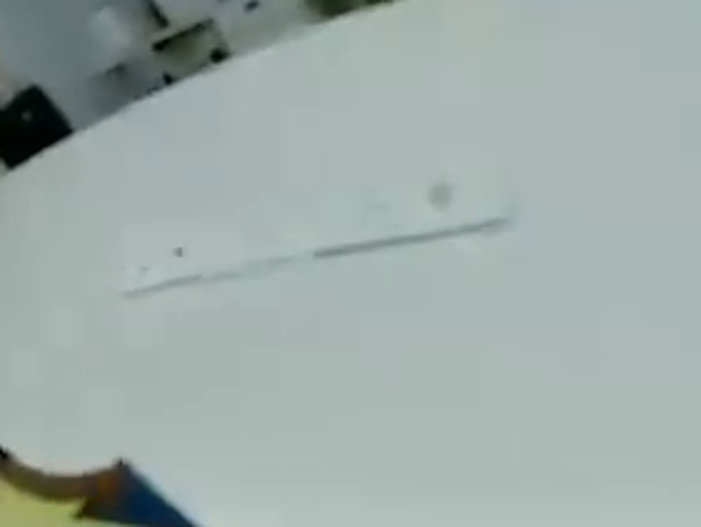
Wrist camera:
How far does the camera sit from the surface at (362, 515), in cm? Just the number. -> 17.8
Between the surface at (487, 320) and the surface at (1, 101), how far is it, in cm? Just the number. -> 292.4
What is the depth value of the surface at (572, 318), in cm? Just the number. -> 21.4
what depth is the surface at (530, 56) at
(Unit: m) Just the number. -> 0.437
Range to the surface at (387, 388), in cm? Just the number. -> 22.2
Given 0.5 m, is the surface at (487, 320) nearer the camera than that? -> Yep
